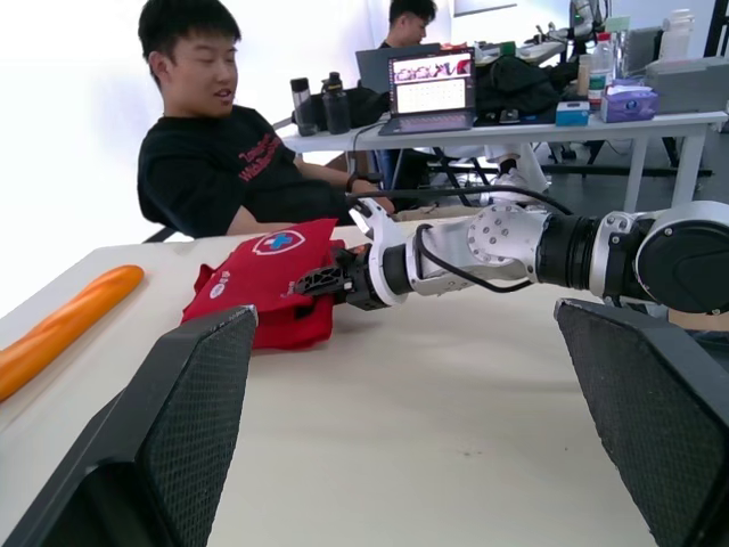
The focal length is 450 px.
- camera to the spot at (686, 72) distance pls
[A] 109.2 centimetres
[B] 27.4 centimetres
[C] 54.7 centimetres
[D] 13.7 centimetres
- A
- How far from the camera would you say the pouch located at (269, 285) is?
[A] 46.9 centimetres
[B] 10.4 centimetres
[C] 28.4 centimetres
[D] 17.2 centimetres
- A
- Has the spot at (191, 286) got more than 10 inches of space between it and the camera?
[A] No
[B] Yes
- B
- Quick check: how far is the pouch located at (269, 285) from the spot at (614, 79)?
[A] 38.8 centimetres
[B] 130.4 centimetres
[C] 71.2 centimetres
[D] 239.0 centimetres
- B
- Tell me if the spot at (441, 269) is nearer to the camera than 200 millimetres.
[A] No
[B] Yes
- A
